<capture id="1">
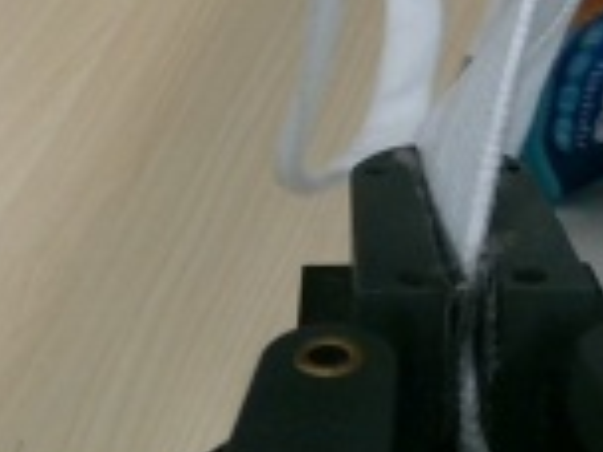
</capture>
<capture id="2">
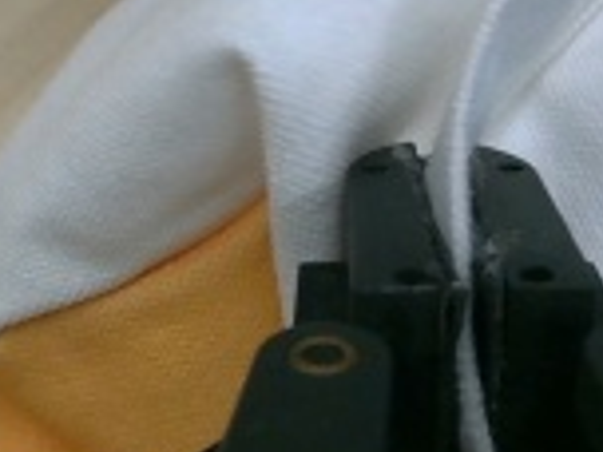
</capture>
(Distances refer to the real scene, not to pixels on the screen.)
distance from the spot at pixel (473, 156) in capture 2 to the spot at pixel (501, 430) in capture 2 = 3.7 centimetres
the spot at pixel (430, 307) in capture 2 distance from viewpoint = 7.9 centimetres
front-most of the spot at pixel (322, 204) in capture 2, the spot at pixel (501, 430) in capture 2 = the spot at pixel (501, 430) in capture 2
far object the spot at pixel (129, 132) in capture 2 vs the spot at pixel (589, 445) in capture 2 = the spot at pixel (129, 132) in capture 2
